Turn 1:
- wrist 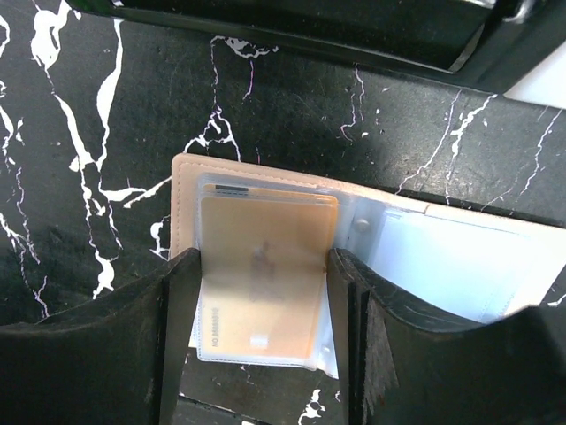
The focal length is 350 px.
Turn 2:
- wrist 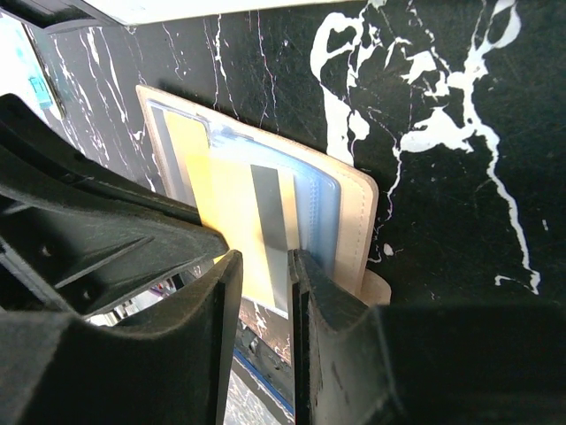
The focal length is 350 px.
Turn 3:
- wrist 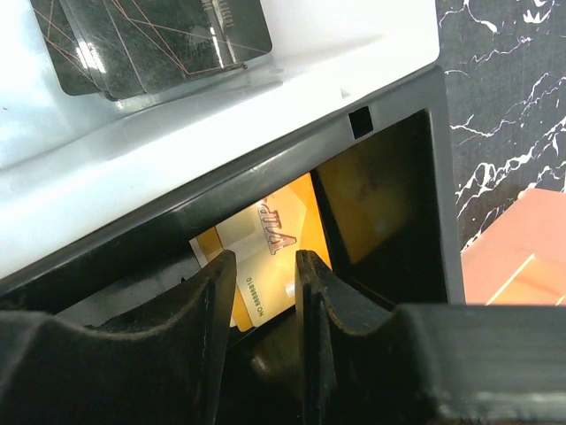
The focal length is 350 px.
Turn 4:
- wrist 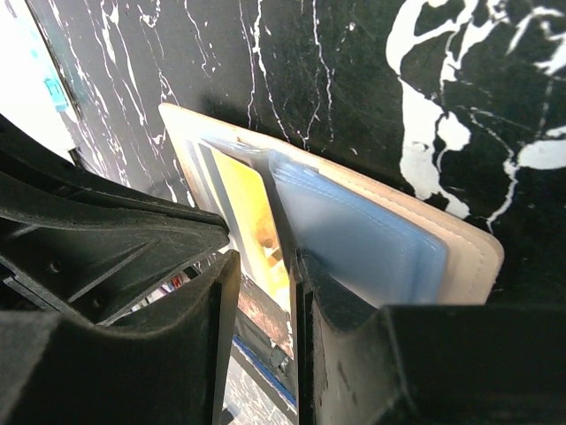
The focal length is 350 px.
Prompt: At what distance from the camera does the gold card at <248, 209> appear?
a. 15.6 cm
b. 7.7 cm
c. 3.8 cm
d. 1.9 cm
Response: a

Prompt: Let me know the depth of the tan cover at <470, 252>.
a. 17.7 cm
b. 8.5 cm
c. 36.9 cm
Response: b

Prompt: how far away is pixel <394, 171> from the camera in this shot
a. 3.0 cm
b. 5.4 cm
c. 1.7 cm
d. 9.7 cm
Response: d

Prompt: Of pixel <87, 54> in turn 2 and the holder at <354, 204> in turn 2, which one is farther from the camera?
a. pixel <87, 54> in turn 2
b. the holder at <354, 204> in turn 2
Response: a

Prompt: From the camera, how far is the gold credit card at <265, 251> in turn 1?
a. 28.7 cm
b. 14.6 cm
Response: b

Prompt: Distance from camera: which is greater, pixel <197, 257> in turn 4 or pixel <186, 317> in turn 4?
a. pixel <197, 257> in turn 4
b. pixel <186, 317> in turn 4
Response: a

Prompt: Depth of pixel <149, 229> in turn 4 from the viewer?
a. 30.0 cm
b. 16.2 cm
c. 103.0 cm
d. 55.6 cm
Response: b

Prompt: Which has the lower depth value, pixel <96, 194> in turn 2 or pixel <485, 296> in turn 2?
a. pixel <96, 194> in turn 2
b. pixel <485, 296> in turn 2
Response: b

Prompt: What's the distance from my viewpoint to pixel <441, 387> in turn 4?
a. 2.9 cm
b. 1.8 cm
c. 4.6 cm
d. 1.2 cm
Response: a

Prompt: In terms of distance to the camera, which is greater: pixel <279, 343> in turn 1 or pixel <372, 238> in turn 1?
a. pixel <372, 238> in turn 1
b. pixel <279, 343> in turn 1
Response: b

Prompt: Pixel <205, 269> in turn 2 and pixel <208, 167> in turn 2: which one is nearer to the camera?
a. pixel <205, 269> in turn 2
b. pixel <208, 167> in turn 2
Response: b

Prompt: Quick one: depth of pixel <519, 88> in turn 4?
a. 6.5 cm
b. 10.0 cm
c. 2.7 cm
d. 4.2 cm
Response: a

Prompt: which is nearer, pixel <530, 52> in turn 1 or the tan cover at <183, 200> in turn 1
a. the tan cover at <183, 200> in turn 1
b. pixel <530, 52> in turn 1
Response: b

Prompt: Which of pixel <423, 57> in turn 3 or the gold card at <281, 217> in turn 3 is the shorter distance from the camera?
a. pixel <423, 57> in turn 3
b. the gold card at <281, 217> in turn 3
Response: a

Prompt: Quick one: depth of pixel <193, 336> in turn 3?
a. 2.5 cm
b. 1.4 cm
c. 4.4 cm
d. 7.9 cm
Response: d

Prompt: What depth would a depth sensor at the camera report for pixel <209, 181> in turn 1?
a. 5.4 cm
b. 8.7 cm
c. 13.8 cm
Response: c

